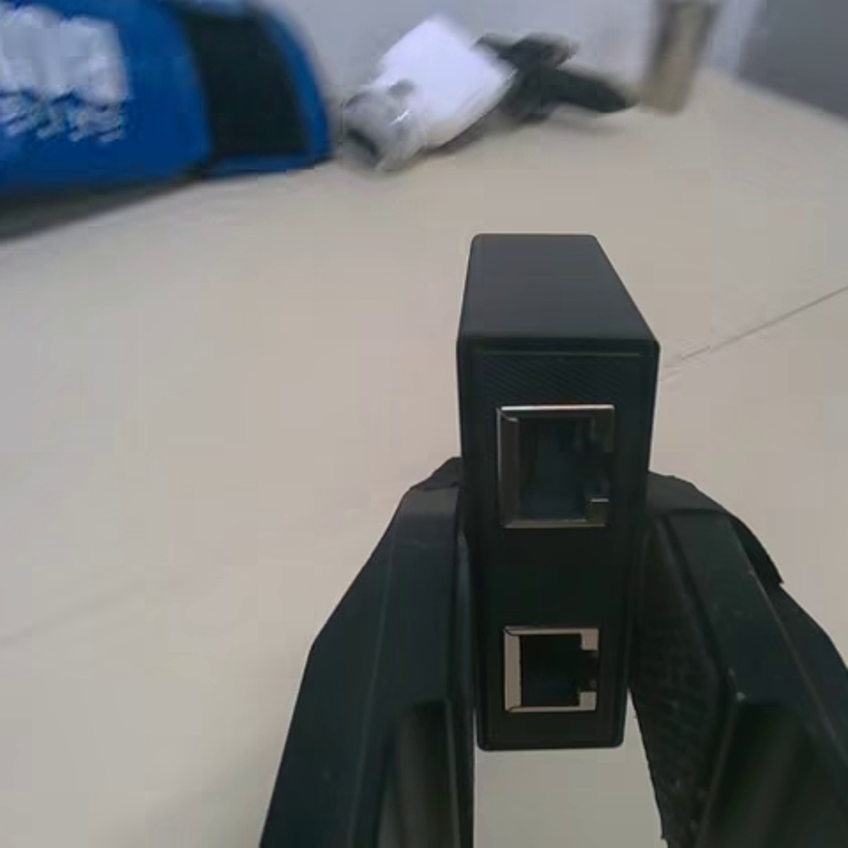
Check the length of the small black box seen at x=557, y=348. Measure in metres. roughly 0.072 m
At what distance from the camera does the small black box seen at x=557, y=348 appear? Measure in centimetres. roughly 6.9 cm
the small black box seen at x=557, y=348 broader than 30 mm no
